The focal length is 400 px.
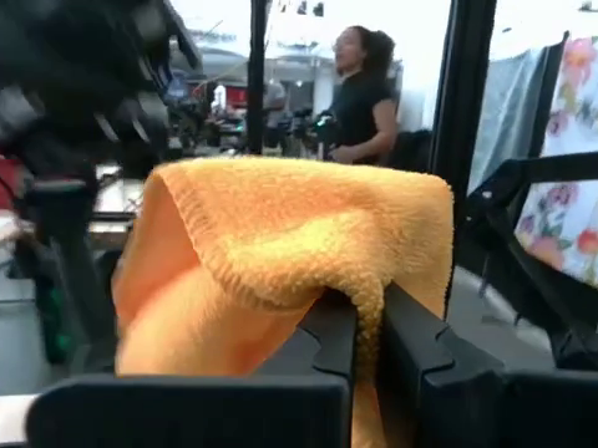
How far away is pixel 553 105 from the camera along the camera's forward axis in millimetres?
2751

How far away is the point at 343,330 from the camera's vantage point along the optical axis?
2.86 inches

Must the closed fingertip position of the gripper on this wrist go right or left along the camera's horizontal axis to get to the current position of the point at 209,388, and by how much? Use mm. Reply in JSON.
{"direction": "left", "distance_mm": 25}

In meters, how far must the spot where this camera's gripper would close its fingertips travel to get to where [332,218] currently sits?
0.02

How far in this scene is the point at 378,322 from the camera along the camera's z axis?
0.273 ft

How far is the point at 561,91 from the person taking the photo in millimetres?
2675

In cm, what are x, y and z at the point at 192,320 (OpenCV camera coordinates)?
(-2.9, 2.6, 11.2)

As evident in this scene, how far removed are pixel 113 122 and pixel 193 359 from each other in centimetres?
16.7

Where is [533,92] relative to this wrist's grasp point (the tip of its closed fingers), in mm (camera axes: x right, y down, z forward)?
(1860, -1072, 2984)

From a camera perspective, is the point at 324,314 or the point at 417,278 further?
the point at 417,278

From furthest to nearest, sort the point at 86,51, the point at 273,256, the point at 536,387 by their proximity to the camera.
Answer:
the point at 86,51
the point at 273,256
the point at 536,387

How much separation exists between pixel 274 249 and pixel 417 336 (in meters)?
0.04

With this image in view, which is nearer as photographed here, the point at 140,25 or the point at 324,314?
the point at 324,314

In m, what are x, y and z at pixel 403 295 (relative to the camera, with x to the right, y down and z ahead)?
(0.023, 0.016, 0.088)

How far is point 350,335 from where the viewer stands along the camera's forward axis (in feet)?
0.23

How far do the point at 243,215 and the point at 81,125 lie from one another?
161mm

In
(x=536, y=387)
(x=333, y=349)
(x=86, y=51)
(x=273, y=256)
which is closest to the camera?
(x=536, y=387)

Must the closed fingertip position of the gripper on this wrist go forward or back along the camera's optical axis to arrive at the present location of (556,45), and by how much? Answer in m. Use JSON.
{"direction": "forward", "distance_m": 2.664}

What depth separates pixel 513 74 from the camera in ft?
10.76

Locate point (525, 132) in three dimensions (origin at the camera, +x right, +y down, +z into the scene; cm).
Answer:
(184.4, -74.7, 316.1)

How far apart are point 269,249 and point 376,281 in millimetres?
27

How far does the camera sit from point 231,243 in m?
0.10

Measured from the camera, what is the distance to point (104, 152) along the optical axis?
24.4cm

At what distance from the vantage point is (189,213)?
11.0cm

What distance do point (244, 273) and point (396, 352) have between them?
0.04 meters

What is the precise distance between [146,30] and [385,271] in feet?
0.60
